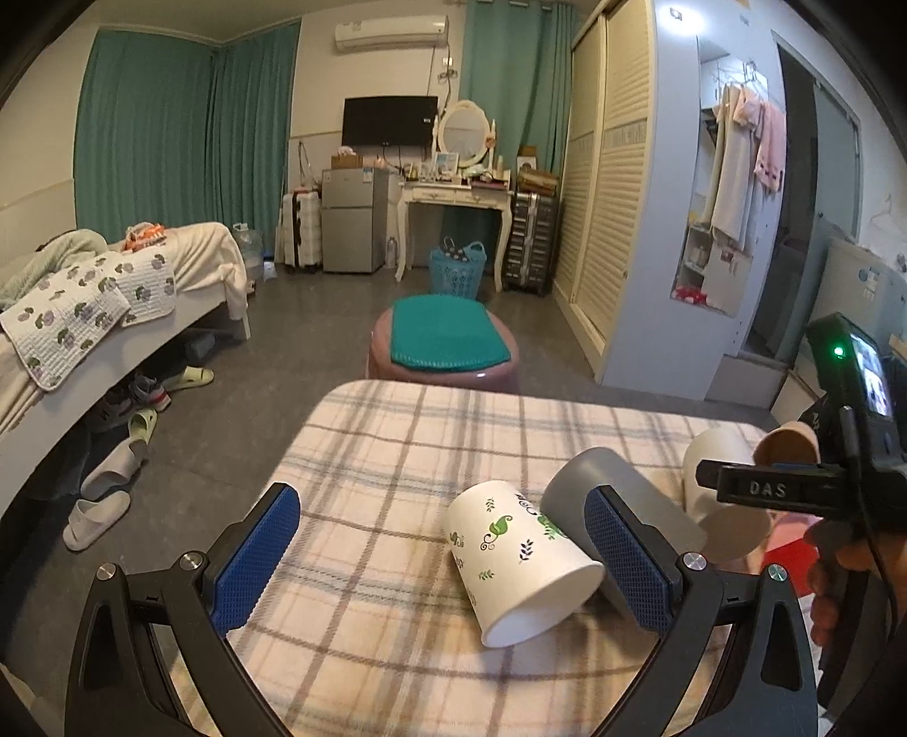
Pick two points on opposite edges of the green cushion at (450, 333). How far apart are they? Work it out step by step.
Real span ≈ 18.3 cm
Opposite edges: (392, 330), (499, 336)
Apparent span = √((499 - 392)² + (336 - 330)²) = 107 px
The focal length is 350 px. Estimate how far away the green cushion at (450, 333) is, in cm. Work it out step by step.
Depth = focal length × real span / apparent span = 350 × 18.3 / 107 = 59.9 cm
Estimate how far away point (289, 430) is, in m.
1.024
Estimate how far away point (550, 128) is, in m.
1.947
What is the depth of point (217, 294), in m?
1.215
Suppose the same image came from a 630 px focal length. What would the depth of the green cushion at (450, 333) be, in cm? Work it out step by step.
Depth = focal length × real span / apparent span = 630 × 18.3 / 107 = 107.7 cm
